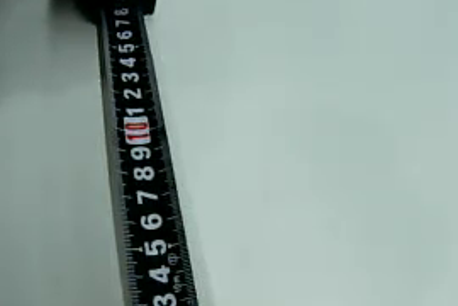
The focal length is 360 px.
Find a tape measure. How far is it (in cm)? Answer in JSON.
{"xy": [160, 283], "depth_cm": 11.8}
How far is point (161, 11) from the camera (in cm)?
18.9
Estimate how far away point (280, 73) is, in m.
0.171
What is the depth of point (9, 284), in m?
0.139
